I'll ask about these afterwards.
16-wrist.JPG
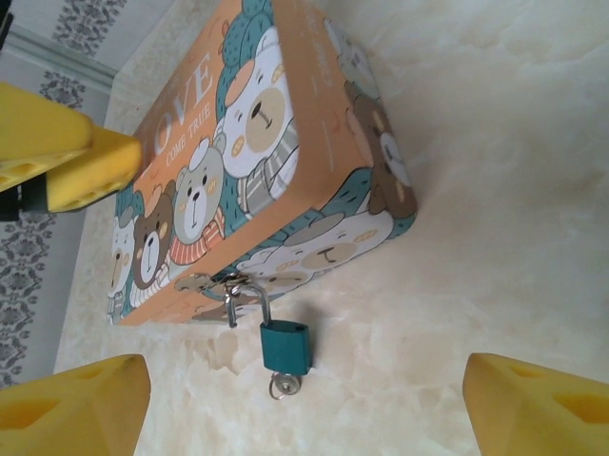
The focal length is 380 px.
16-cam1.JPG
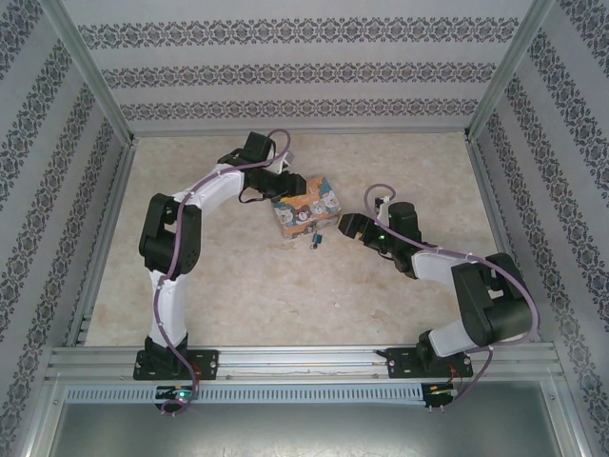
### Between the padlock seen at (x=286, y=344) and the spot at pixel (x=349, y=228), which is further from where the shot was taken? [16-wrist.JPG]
The padlock seen at (x=286, y=344).

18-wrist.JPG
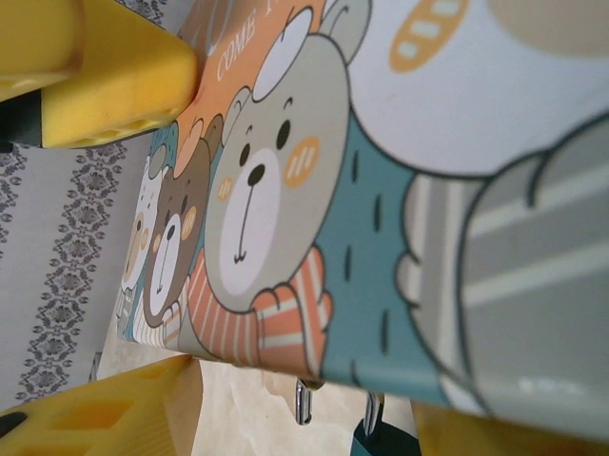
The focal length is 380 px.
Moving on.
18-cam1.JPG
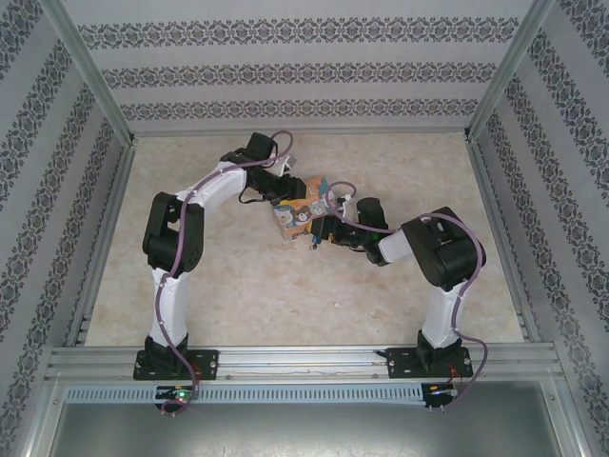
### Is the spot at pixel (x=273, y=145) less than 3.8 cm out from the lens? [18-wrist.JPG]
No.

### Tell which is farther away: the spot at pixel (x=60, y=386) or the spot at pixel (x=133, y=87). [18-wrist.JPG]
The spot at pixel (x=60, y=386).

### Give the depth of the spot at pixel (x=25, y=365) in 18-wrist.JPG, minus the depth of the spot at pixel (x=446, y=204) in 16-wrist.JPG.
47.2 cm.

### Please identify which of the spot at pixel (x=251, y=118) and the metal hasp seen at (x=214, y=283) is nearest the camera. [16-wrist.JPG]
The spot at pixel (x=251, y=118).

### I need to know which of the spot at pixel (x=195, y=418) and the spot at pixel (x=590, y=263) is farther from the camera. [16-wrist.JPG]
The spot at pixel (x=195, y=418).

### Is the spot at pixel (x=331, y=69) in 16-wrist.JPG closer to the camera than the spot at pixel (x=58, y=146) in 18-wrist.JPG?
No.

